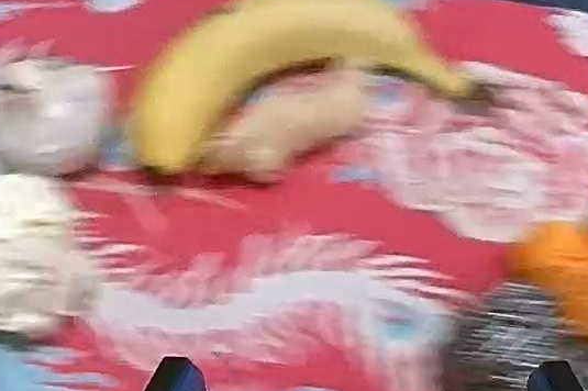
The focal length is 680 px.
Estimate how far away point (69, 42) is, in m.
0.304
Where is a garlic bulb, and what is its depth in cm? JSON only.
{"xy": [45, 116], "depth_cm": 23.0}
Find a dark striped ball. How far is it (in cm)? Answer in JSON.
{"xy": [496, 368], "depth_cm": 19.1}
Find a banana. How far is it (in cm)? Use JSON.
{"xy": [277, 49], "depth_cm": 28.5}
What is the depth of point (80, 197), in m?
0.247
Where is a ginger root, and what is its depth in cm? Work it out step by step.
Position in the image: (294, 126)
Opposite edges: (265, 86), (304, 157)
Size in the image = √((304 − 265)² + (157 − 86)²) = 81 px
Real size ≈ 3.4 cm
Distance = focal length × real size ÷ size in the image = 680 × 3.4 ÷ 81 = 28.5 cm
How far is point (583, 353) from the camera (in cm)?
19.7
